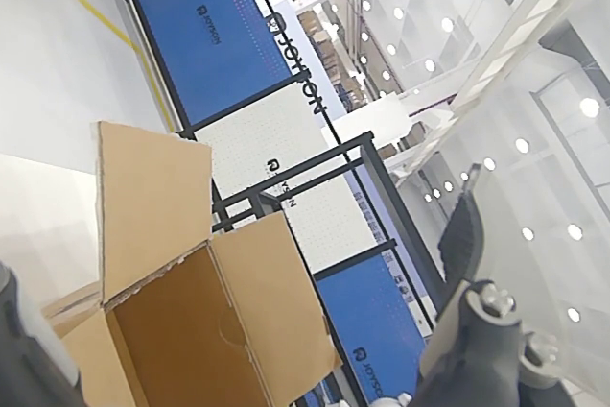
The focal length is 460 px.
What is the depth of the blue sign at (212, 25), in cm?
365.0
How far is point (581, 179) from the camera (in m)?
5.451
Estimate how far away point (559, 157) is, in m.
5.545
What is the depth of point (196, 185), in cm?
49.5
